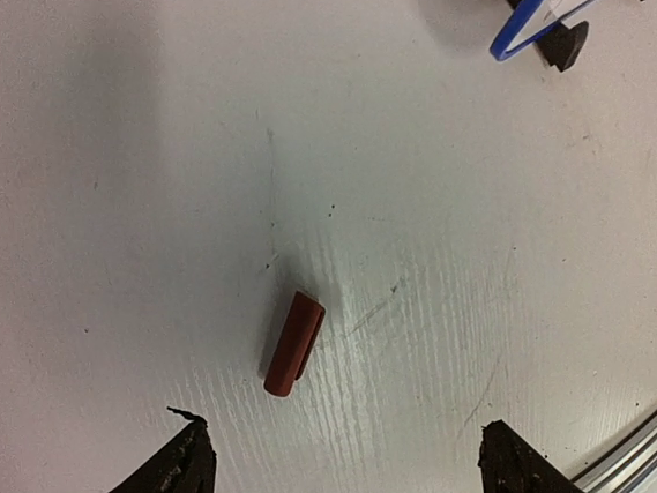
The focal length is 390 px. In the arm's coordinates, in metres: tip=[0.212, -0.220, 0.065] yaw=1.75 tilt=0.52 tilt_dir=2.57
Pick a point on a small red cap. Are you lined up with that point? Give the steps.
Small red cap: pixel (293, 343)
Spot straight below the gripper: (297, 362)
Gap right in the picture ≈ -0.001 m
Gap up in the picture ≈ 0.007 m
Picture right, in the arm's axes = (cos(yaw), sin(yaw)) = (cos(1.75), sin(1.75)) = (-0.178, 0.984)
Picture up, in the arm's axes = (-sin(yaw), cos(yaw)) = (-0.984, -0.178)
Move = gap right × picture right + gap up × picture up = -0.001 × (-0.178, 0.984) + 0.007 × (-0.984, -0.178) = (-0.007, -0.002) m
Goal = tip + move = (0.212, -0.220) + (-0.007, -0.002) = (0.205, -0.222) m
Distance to move = √((-0.007)² + (-0.002)²) = 0.007 m
Lined up (within 0.02 m)? 0.007 < 0.02, so yes
